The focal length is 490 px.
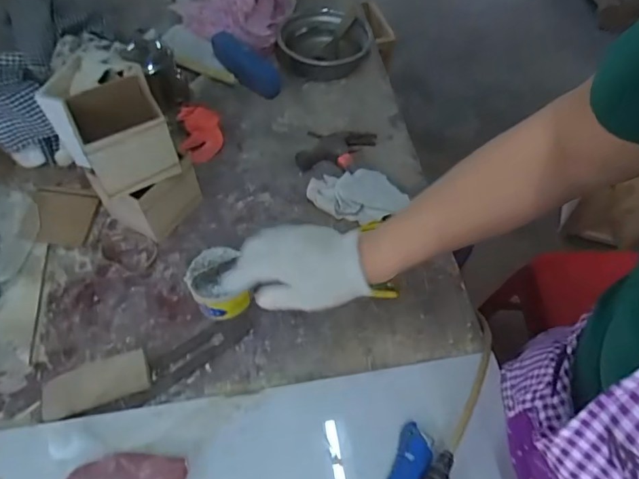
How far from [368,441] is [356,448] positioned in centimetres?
1.5

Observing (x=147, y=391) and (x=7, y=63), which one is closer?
(x=147, y=391)

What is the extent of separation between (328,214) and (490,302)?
581 mm

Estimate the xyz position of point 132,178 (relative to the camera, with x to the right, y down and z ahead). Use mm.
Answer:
(-239, -79, 620)

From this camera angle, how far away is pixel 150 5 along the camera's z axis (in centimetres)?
100.9

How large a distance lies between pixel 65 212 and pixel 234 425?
0.434 m

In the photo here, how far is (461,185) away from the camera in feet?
1.438

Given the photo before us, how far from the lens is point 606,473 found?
24.9cm

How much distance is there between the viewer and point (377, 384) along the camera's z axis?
0.580m

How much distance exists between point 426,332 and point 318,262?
218 mm

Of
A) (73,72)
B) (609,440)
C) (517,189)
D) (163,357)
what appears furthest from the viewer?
(73,72)

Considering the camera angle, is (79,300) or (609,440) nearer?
(609,440)

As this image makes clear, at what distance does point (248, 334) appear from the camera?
24.94 inches

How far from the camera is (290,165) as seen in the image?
2.553ft

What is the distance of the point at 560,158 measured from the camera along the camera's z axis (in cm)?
40.9

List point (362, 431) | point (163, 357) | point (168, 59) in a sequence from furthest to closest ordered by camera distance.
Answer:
point (168, 59) → point (163, 357) → point (362, 431)

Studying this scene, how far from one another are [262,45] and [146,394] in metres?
0.627

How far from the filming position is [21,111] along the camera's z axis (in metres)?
0.696

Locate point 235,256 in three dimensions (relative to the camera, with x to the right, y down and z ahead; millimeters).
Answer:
(-110, 21, 637)

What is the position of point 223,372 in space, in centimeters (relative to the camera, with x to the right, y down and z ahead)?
(-11.9, 16.3, 60.7)

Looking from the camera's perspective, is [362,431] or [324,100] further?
[324,100]

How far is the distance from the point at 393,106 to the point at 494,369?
0.475m

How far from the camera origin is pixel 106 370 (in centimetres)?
58.8
